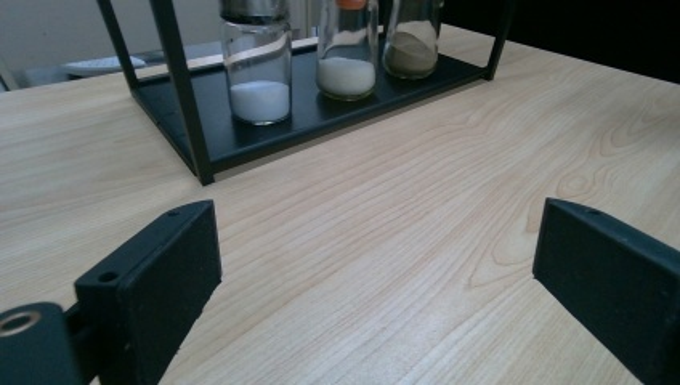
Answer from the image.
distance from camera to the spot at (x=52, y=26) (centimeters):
125.6
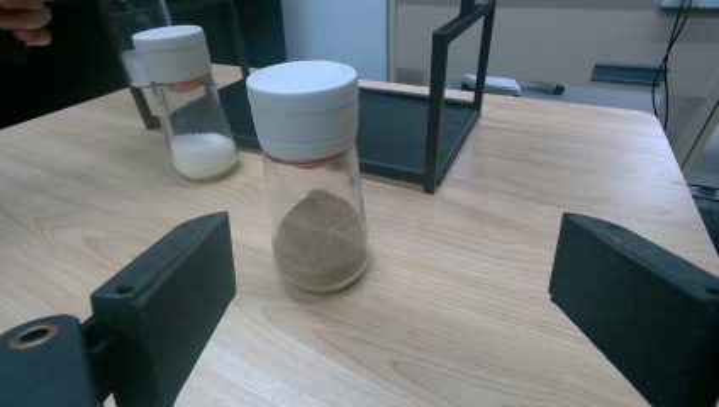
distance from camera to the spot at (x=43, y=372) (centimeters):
4.8
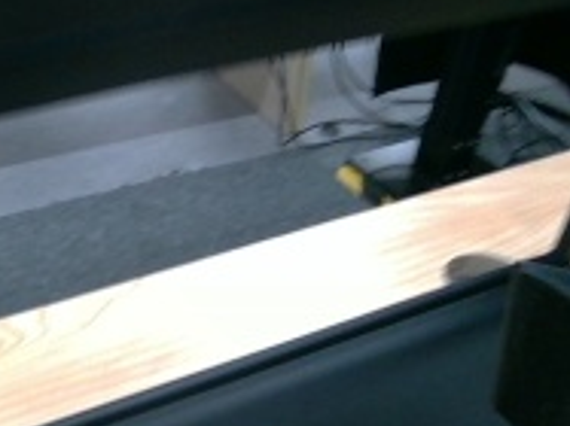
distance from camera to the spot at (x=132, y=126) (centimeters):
192.6
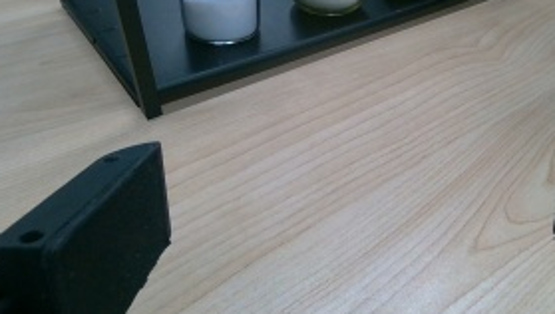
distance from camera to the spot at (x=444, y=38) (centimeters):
38.6
